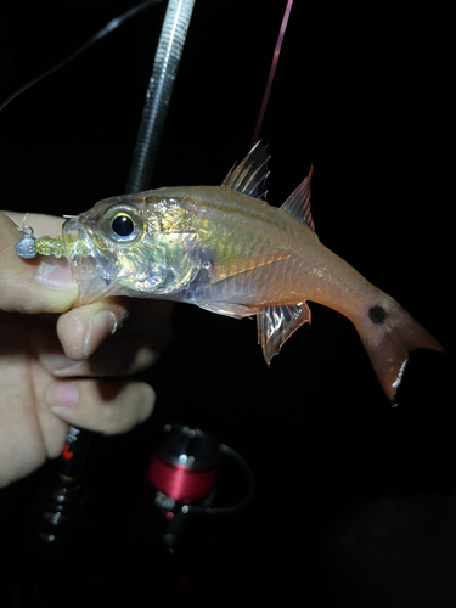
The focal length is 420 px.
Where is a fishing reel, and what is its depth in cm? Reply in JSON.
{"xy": [191, 480], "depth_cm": 22.8}
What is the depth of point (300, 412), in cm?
33.7
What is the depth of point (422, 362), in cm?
31.8
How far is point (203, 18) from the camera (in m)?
0.238
